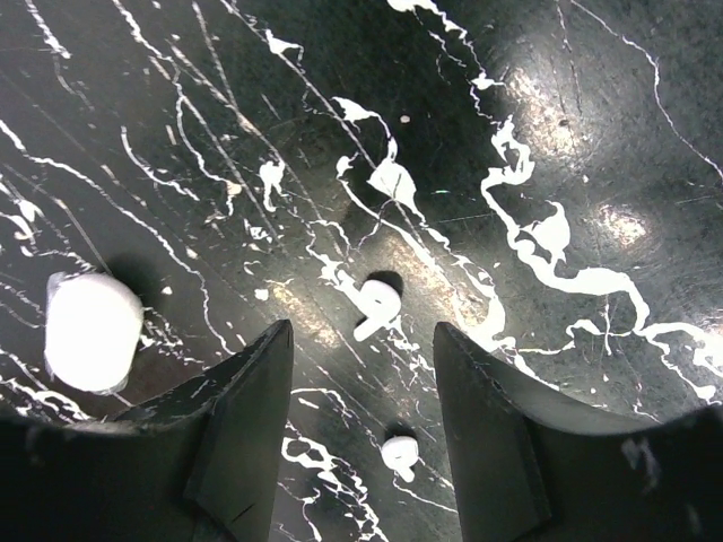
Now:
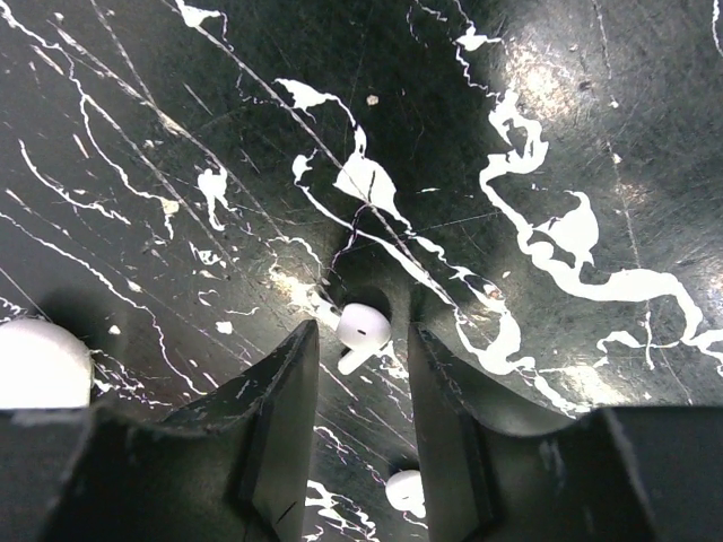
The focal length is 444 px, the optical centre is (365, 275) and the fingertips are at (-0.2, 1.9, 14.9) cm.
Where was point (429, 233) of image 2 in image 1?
[439, 226]
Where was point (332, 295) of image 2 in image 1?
[356, 272]
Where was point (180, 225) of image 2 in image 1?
[239, 204]
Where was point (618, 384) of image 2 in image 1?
[583, 366]
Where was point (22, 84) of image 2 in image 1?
[134, 83]
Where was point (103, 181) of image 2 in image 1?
[183, 163]
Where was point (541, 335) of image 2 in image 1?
[522, 319]
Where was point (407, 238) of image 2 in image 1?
[420, 229]
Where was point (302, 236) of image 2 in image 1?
[337, 221]
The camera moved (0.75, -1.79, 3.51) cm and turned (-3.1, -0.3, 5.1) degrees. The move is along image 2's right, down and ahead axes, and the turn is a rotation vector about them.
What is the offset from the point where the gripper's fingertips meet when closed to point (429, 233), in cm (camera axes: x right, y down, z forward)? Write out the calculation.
In image 1: (439, 226)
Lens distortion: small
With the camera's turn undone = (439, 226) rotated by (3.1, 0.3, -5.1) degrees = (436, 195)
Parallax in y = 195 − 233 = -38 px
Pixels from centre = 195 − 275 = -80 px
Depth = (focal length × move down − pixels from centre × move ahead) ÷ parallax = (444 × (-1.79) − (-80) × 3.51) ÷ (-38) = (-794.76 − (-280.8)) ÷ (-38) = -513.96 ÷ (-38) = 13.5 cm
Right of the camera = (x − centre x) × depth ÷ focal length = (429 − 365) × 13.5 ÷ 444 = 1.9 cm
Down from the camera = (y − centre y) × depth ÷ focal length = (233 − 275) × 13.5 ÷ 444 = -1.3 cm
Offset = (right, down, depth) − fingertips = (1.9, -1.3, 13.5) − (-0.2, 1.9, 14.9) = (2.1, -3.2, -1.4) cm
Between the fingers? no
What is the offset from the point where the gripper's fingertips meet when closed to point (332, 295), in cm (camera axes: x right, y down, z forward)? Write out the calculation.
In image 1: (356, 272)
Lens distortion: small
With the camera's turn undone = (356, 272) rotated by (3.1, 0.3, -5.1) degrees = (357, 249)
Parallax in y = 249 − 295 = -46 px
Pixels from centre = 249 − 275 = -26 px
Depth = (focal length × move down − pixels from centre × move ahead) ÷ parallax = (444 × (-1.79) − (-26) × 3.51) ÷ (-46) = (-794.76 − (-91.26)) ÷ (-46) = -703.5 ÷ (-46) = 15.3 cm
Right of the camera = (x − centre x) × depth ÷ focal length = (332 − 365) × 15.3 ÷ 444 = -1.1 cm
Down from the camera = (y − centre y) × depth ÷ focal length = (295 − 275) × 15.3 ÷ 444 = 0.7 cm
Offset = (right, down, depth) − fingertips = (-1.1, 0.7, 15.3) − (-0.2, 1.9, 14.9) = (-0.9, -1.2, 0.4) cm
Between the fingers? maybe
